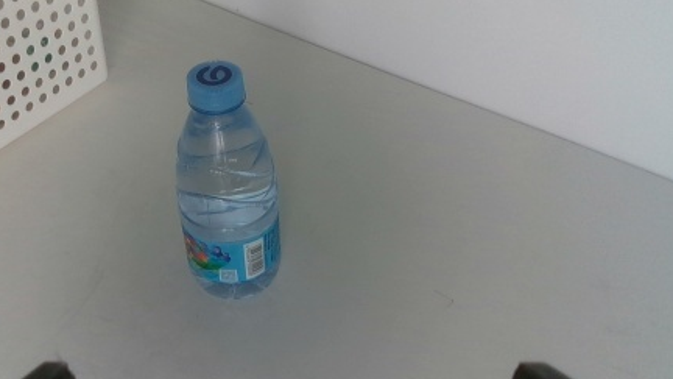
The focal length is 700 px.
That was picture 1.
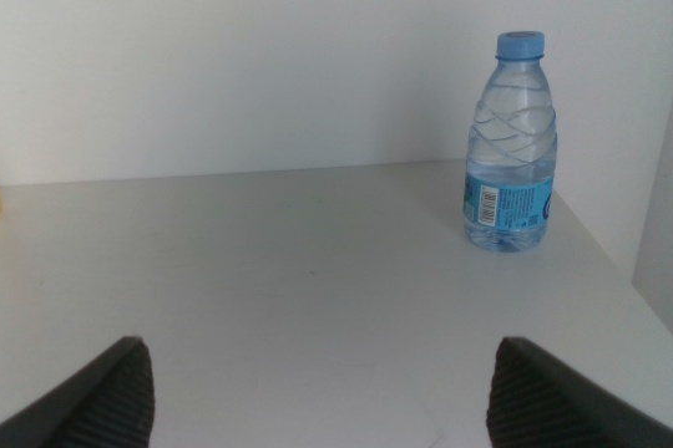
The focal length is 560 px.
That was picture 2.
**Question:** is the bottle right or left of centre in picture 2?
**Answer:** right

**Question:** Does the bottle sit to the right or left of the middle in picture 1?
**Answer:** left

